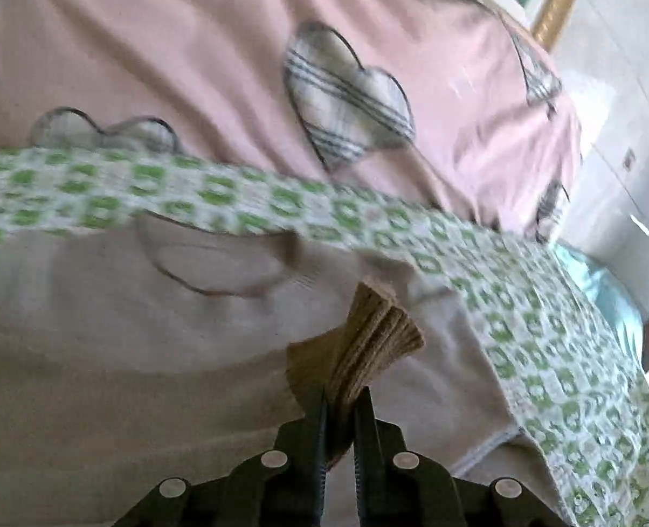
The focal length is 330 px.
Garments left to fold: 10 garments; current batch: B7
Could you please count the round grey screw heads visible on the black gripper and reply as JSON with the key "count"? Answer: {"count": 4}
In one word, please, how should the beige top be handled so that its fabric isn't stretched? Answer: Gently
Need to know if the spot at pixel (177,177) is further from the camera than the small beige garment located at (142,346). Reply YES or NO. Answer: YES
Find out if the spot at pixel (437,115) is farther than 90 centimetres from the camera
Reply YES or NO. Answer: NO
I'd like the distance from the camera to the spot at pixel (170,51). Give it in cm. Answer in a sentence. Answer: The spot at pixel (170,51) sits 27.6 centimetres from the camera.
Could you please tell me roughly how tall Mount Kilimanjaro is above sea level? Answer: About 5,895 metres
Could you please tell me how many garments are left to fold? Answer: There are 10 garments left to fold.
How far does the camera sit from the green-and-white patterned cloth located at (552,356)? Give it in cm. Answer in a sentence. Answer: Seen from the camera, the green-and-white patterned cloth located at (552,356) lies at a depth of 35.2 centimetres.
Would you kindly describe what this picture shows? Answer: A black gripper holds a ribbed brown piece of fabric above a beige top lying on a green-and-white patterned cloth, with a pink fabric item decorated with plaid hearts behind it.
